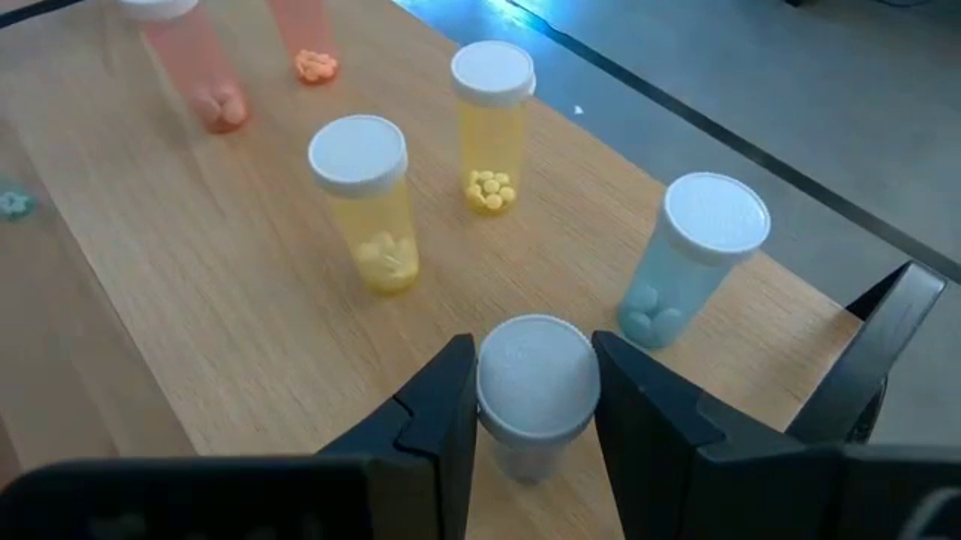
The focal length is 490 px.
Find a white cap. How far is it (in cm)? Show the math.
Pixel: (358, 144)
Endpoints: (308, 156), (407, 156)
Apparent size = 407 - 308 = 99 px
True size: about 2.6 cm
Distance = focal length * true size / apparent size = 490 * 2.6 / 99 = 12.9 cm
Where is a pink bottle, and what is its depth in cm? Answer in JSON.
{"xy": [215, 84], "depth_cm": 20.8}
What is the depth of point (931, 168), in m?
1.636
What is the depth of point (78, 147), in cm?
21.4
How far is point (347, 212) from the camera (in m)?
0.138
